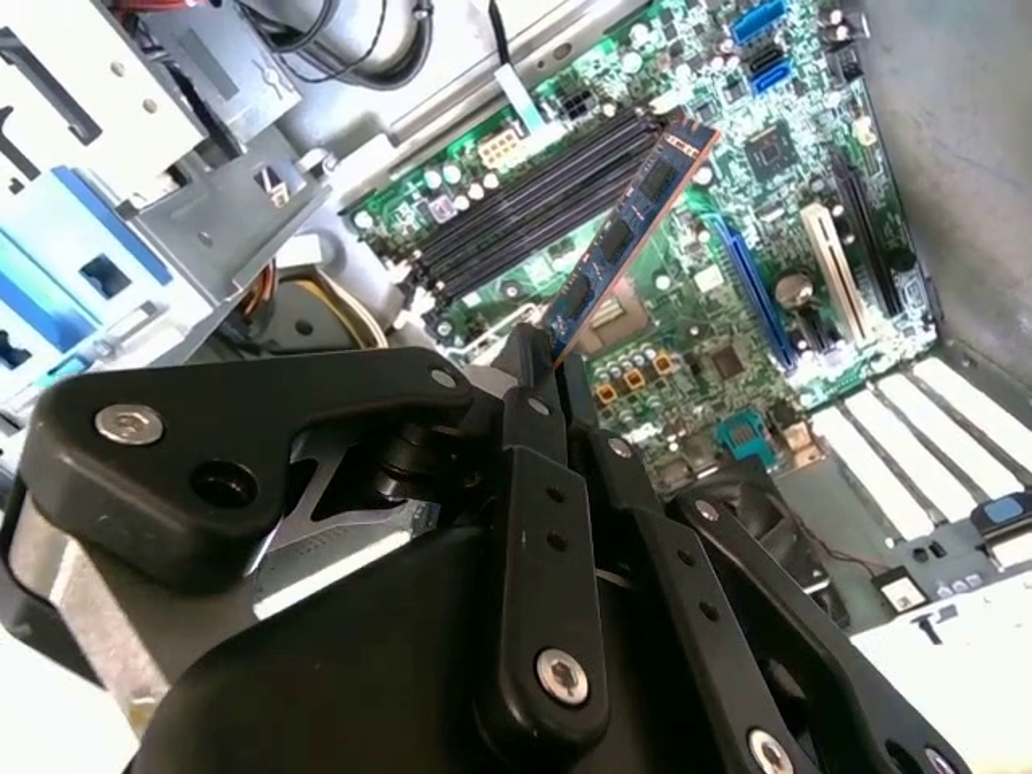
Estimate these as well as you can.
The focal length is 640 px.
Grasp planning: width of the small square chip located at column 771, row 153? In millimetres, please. 22 millimeters
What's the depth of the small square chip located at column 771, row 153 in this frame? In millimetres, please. 314 millimeters
